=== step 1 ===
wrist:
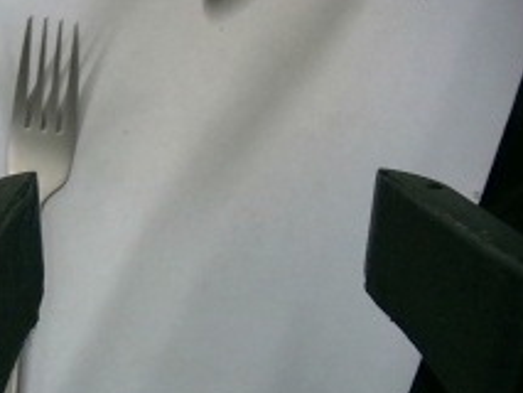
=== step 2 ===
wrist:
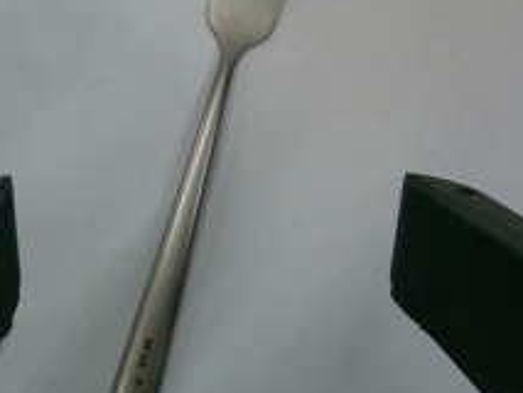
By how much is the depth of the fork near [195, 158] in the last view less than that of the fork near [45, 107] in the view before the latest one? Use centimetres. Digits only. 2.7
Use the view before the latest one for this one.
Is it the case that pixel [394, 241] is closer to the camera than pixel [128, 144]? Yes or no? yes
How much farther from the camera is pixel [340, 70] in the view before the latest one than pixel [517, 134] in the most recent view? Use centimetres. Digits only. 4.9
